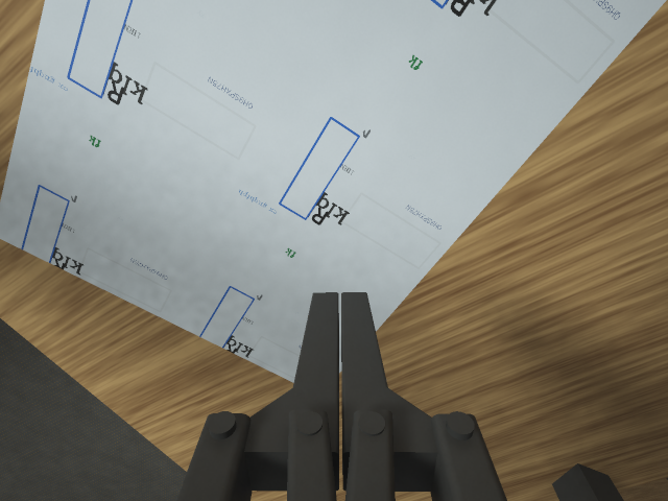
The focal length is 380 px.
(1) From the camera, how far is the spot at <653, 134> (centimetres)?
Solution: approx. 16.7 cm
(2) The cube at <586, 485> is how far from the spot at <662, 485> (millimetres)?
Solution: approx. 1673 mm
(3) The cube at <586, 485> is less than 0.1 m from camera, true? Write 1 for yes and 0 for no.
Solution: 0
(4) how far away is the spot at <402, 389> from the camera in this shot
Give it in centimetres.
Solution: approx. 24.4 cm
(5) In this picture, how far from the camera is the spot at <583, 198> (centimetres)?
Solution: approx. 18.2 cm
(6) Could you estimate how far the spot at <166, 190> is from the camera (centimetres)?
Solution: approx. 19.0 cm
